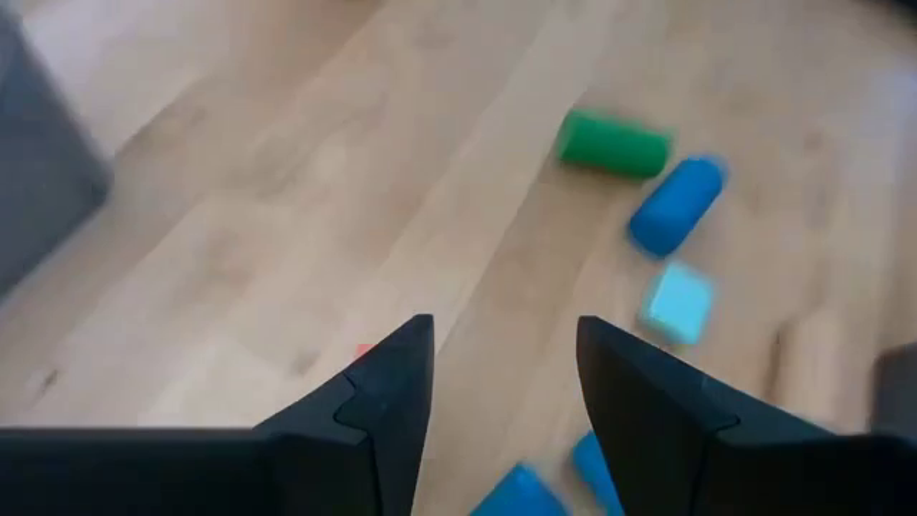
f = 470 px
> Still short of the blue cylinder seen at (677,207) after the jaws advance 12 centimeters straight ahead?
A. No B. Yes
B. Yes
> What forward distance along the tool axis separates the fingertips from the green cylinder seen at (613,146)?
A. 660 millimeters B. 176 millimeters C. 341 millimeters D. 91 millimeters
B. 176 millimeters
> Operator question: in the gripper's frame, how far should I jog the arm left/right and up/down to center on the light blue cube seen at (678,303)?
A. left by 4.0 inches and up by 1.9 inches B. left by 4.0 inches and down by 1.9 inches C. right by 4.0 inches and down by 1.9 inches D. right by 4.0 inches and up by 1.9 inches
C. right by 4.0 inches and down by 1.9 inches
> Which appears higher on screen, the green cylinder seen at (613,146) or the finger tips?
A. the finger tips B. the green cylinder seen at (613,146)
B. the green cylinder seen at (613,146)
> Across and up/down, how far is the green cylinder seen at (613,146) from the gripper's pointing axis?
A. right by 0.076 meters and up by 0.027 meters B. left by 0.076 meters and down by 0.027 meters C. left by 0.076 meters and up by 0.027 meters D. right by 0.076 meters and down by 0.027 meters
A. right by 0.076 meters and up by 0.027 meters
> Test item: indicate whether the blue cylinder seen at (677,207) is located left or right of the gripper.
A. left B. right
B. right
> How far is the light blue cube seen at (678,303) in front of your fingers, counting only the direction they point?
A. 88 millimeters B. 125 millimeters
B. 125 millimeters
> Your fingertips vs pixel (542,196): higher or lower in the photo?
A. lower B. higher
A. lower
